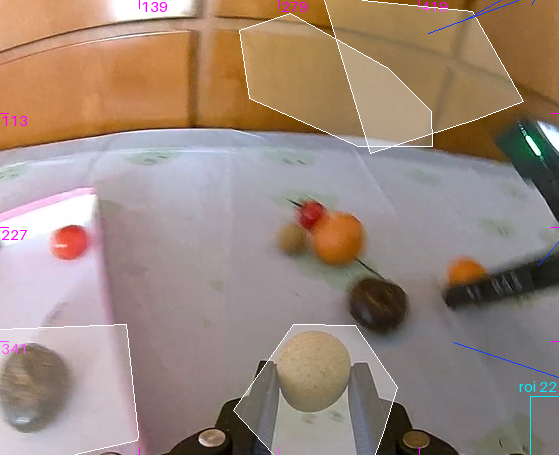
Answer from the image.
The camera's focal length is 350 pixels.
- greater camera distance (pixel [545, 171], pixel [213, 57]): Pixel [213, 57].
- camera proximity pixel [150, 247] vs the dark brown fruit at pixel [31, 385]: The dark brown fruit at pixel [31, 385].
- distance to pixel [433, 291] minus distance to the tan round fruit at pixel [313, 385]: 155mm.
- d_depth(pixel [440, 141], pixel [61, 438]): 421mm.
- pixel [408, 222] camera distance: 335mm.
